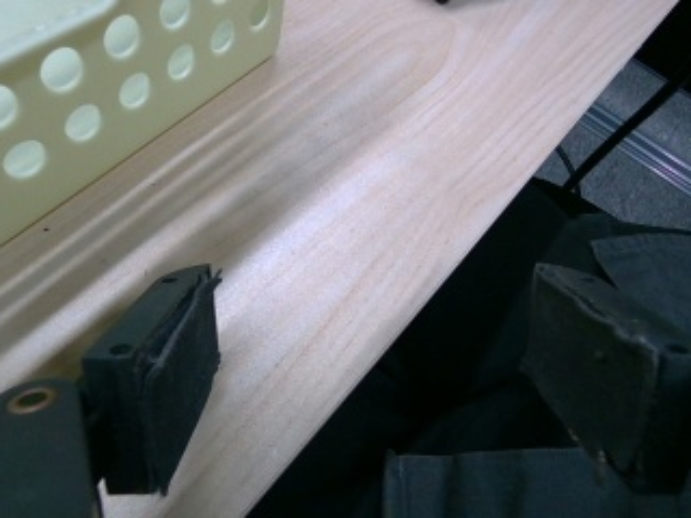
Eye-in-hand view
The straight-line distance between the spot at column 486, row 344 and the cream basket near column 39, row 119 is 9.2in.
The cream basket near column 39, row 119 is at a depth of 3.8in.
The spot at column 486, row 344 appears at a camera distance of 10.4in.
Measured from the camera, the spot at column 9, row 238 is 4.4in away.
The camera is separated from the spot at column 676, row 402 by 2.6in.
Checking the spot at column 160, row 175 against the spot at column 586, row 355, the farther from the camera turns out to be the spot at column 160, row 175.
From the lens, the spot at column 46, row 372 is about 4.0in away.
